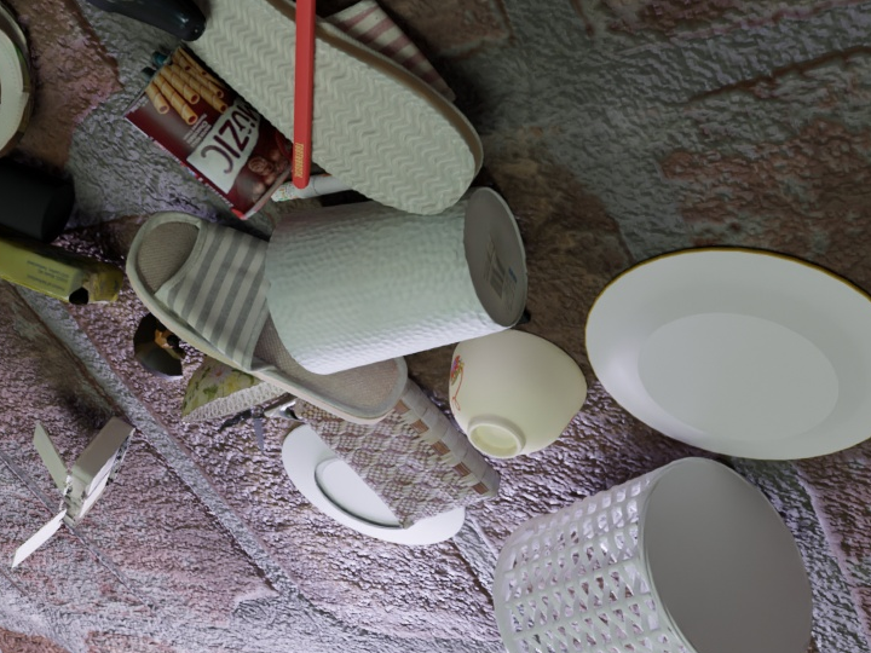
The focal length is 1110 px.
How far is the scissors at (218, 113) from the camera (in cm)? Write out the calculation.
Edges: (146, 69), (283, 182)
Real size across the view ≈ 14.1 cm
Size in pixels = √((283 − 146)² + (182 − 69)²) = 178 px
Distance = focal length × real size / size in pixels = 1110 × 14.1 / 178 = 87.9 cm
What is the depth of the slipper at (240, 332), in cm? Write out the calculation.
Edges: (137, 232), (397, 404)
Real size across the view ≈ 27.0 cm
Size in pixels = √((397 − 137)² + (404 − 232)²) = 312 px
Distance = focal length × real size / size in pixels = 1110 × 27.0 / 312 = 96.1 cm
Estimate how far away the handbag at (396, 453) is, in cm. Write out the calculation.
Edges: (298, 399), (497, 495)
Real size across the view ≈ 21.3 cm
Size in pixels = √((497 − 298)² + (495 − 399)²) = 221 px
Distance = focal length × real size / size in pixels = 1110 × 21.3 / 221 = 107.0 cm
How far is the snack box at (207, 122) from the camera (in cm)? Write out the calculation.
Edges: (146, 68), (279, 187)
Real size across the view ≈ 13.4 cm
Size in pixels = √((279 − 146)² + (187 − 68)²) = 178 px
Distance = focal length × real size / size in pixels = 1110 × 13.4 / 178 = 83.6 cm
